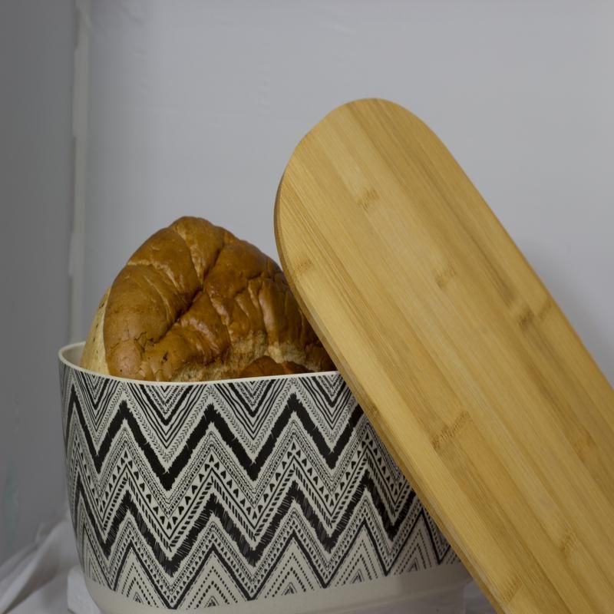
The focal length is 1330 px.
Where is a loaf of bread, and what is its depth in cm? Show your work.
Pixel: (201, 311)
Edge pixels: (97, 309), (305, 318)
Apparent size = √((305 − 97)² + (318 − 309)²) = 208 px
Physical size ≈ 12.6 cm
Depth = focal length × physical size ÷ apparent size = 1330 × 12.6 ÷ 208 = 80.6 cm
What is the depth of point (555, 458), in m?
0.808
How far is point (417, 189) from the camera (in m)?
0.815
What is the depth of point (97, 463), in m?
0.769
